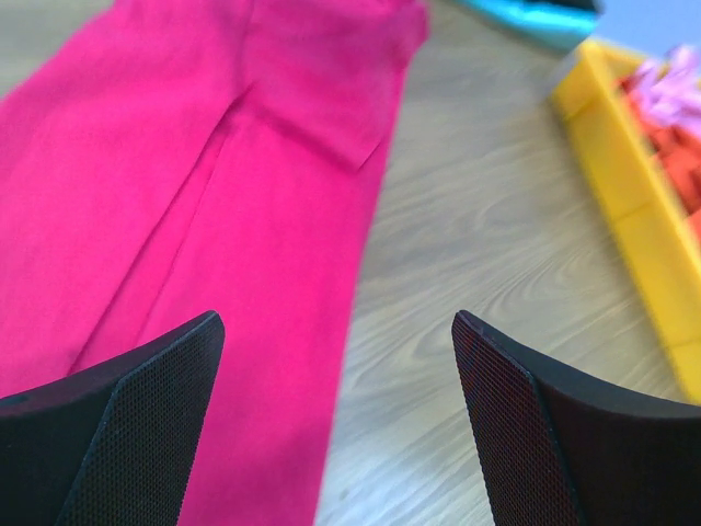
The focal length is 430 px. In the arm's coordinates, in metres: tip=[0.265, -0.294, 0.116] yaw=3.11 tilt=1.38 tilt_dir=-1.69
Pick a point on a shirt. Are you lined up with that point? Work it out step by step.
Shirt: pixel (187, 197)
Where the gripper would land if it went straight down: (269, 382)
Error right in the image ~ -0.058 m
Error up in the image ~ 0.099 m
Image right, in the arm's axes = (cos(yaw), sin(yaw)) = (cos(3.11), sin(3.11)) = (-1.000, 0.032)
Image up, in the arm's axes = (-sin(yaw), cos(yaw)) = (-0.032, -1.000)
Move = error right * image right + error up * image up = -0.058 * (-1.000, 0.032) + 0.099 * (-0.032, -1.000) = (0.055, -0.101) m
New position = tip + move = (0.265, -0.294) + (0.055, -0.101) = (0.320, -0.395) m
Distance to move = sqrt(0.055**2 + (-0.101)**2) = 0.115 m
Lined up (within 0.02 m)? 0.115 >= 0.02, so no
